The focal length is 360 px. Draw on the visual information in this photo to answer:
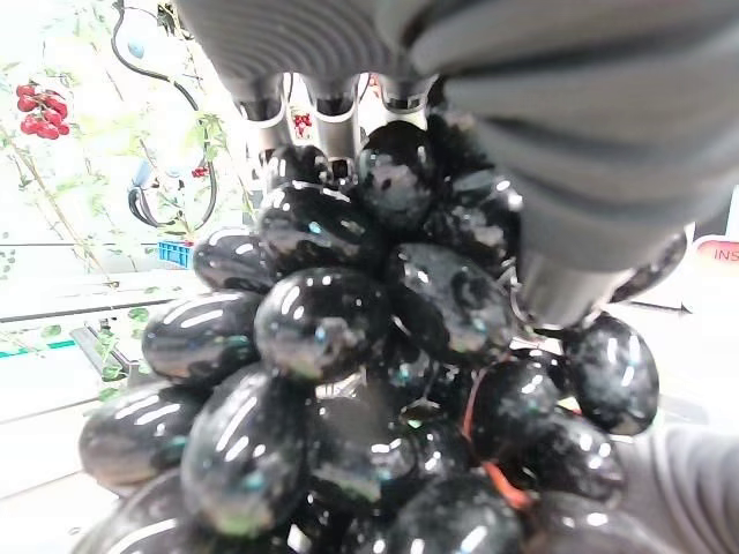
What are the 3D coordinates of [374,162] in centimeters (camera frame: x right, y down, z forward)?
(-0.1, -2.9, 7.7)

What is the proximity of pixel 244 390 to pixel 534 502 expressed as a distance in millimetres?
68

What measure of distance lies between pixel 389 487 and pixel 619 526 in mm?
66

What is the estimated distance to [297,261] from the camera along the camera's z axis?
75mm

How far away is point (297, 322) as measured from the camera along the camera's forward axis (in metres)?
0.063

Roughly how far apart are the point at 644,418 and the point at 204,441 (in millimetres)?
99

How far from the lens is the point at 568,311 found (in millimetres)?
69

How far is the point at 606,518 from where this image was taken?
90 mm

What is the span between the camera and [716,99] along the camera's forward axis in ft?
0.109

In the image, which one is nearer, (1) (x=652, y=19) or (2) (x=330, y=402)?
(1) (x=652, y=19)

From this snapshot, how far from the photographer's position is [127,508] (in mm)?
80

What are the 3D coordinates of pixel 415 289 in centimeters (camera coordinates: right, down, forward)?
(0.7, -0.1, 6.8)

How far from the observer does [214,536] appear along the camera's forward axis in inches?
2.86

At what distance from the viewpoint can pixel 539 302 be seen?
71mm

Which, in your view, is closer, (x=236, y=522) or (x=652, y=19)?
(x=652, y=19)

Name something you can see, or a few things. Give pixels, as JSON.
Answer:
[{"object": "berries", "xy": [334, 334]}]

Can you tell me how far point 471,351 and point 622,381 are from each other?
4.4 centimetres

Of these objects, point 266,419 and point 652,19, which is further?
point 266,419
